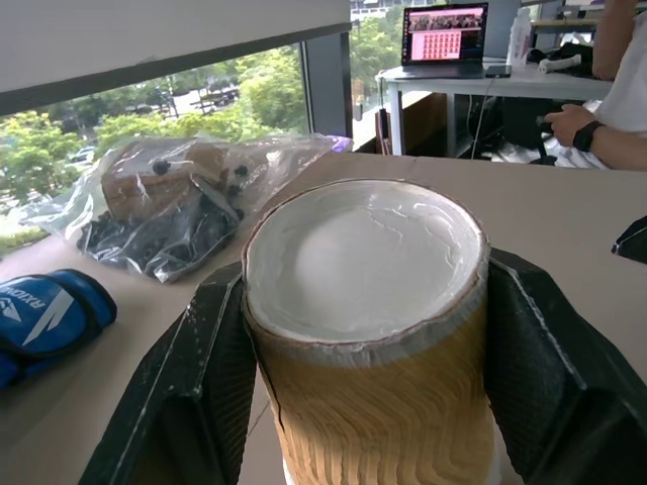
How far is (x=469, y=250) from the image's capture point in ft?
0.258

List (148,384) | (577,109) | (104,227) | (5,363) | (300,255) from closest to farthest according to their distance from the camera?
(148,384) → (300,255) → (5,363) → (104,227) → (577,109)

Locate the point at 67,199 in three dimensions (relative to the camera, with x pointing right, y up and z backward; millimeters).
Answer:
(-299, 52, -456)

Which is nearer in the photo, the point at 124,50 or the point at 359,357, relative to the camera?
the point at 359,357

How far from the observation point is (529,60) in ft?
4.422

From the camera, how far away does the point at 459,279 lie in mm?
73

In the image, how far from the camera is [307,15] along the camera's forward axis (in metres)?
1.097

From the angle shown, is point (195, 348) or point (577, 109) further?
point (577, 109)

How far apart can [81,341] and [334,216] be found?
0.304 m

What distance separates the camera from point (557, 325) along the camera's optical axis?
2.44 inches

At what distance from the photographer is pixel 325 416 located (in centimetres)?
7.5

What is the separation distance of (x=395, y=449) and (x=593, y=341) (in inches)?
1.61

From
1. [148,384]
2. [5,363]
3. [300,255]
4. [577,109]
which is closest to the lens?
[148,384]

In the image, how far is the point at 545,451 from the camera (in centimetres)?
6.3

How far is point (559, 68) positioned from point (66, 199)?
136.3cm

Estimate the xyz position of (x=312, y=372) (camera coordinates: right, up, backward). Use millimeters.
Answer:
(-2, -23, -70)

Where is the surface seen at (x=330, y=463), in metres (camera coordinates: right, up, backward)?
(0.001, -0.046, -0.083)

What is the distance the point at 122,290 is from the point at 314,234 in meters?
0.361

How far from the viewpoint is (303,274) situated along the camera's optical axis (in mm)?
84

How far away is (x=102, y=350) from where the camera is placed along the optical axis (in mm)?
325

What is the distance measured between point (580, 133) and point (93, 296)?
3.076ft

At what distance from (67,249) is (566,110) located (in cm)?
96.9

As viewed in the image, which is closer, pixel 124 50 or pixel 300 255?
pixel 300 255
